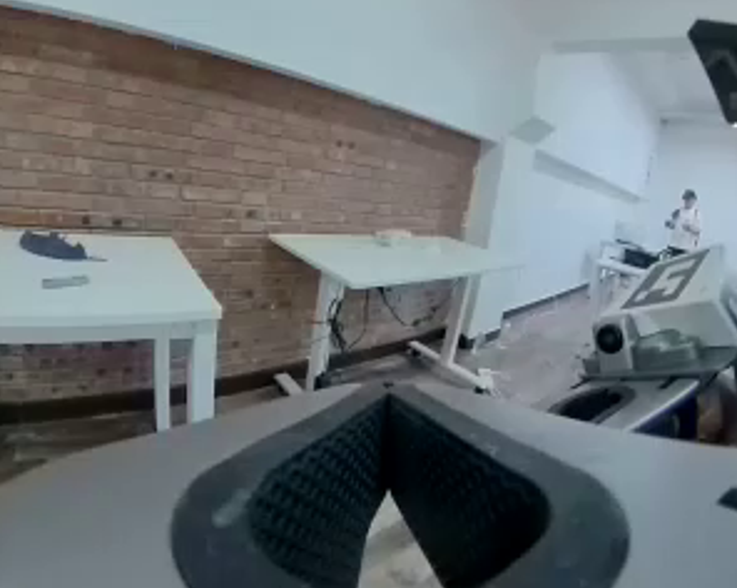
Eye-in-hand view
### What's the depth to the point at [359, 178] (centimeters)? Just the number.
168.9

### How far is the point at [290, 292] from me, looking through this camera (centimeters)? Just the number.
166.8

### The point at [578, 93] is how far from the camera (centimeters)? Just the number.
255.7

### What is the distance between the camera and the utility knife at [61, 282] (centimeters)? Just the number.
67.2

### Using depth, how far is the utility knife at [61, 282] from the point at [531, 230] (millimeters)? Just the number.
2977

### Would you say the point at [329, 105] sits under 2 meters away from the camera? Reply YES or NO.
YES.

